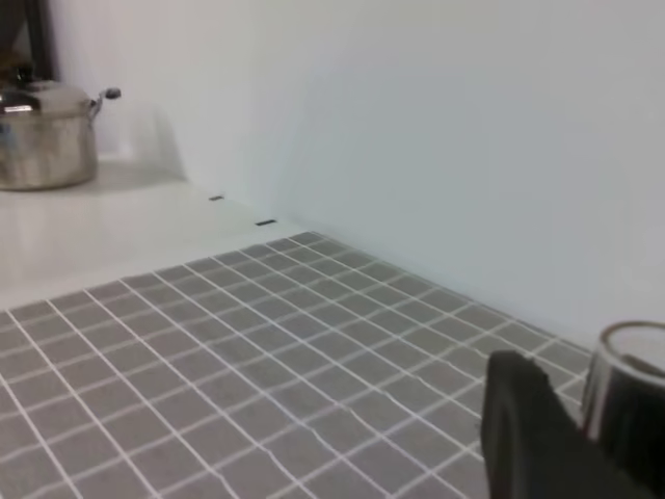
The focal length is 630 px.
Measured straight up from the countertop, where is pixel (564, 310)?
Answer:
approx. 2.4 cm
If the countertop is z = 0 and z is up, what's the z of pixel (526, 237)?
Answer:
approx. 8.4 cm
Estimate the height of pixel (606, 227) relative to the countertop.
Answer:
approx. 11.5 cm
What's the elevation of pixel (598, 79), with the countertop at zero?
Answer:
approx. 23.7 cm
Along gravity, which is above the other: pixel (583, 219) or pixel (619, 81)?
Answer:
pixel (619, 81)
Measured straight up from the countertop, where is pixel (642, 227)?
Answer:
approx. 12.3 cm
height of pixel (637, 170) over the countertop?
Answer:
approx. 16.9 cm
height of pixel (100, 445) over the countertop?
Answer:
approx. 0.0 cm
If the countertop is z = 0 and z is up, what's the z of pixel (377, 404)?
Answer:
approx. 0.0 cm
